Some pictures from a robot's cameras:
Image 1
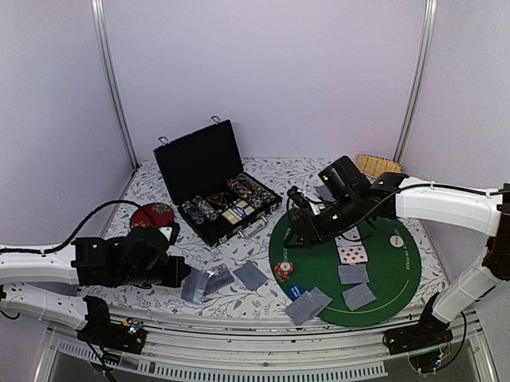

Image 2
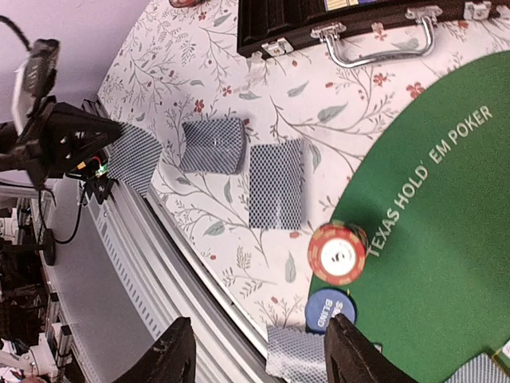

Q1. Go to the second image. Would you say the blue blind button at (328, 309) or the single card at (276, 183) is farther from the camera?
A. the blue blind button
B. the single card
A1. B. the single card

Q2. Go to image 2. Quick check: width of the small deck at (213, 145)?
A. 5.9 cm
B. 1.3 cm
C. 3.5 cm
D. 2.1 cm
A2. A. 5.9 cm

